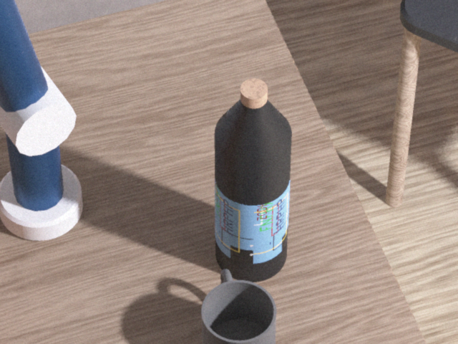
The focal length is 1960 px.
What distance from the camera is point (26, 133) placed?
7.383 feet

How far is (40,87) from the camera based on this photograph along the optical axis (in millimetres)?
2233

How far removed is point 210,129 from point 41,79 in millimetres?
352

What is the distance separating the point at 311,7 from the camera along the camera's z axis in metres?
3.506

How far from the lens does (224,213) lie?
7.516 ft

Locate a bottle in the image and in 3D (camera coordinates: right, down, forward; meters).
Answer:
(252, 185), at (0.026, 0.016, 2.226)

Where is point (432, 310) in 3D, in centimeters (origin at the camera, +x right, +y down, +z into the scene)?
(32.3, 22.0, 310.8)

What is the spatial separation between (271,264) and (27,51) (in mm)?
411

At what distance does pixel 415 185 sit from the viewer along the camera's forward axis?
10.699 feet

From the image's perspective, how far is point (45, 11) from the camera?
8.540 ft

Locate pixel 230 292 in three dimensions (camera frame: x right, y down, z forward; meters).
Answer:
(0.001, 0.140, 2.292)

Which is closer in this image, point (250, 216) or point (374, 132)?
point (250, 216)

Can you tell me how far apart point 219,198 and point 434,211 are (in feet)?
3.306

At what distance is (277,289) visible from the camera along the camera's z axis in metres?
2.371

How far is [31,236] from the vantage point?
2405 mm

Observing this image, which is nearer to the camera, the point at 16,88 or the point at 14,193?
the point at 16,88

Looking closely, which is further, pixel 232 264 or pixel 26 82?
pixel 232 264

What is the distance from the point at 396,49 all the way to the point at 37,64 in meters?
1.336
